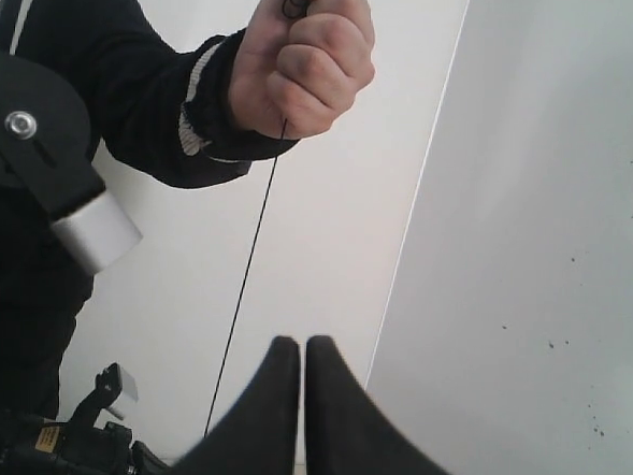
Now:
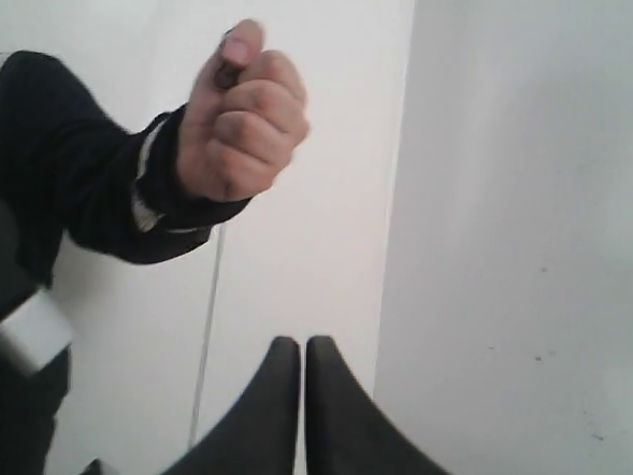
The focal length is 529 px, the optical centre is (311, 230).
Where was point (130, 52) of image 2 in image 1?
out of view
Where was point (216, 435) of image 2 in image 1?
on the gripper
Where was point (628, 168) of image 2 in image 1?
out of view
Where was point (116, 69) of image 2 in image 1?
out of view
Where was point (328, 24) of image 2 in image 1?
out of view
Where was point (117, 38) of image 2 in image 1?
out of view
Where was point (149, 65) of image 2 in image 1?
out of view
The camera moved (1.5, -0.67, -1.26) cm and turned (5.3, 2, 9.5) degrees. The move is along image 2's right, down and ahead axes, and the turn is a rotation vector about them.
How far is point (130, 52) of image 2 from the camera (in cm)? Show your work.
In image 1: out of view, so can't triangulate
Depth ~ 60.6 cm
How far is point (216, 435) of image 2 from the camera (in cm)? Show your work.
In image 1: it moves with the camera, so can't triangulate
Depth ~ 7.5 cm
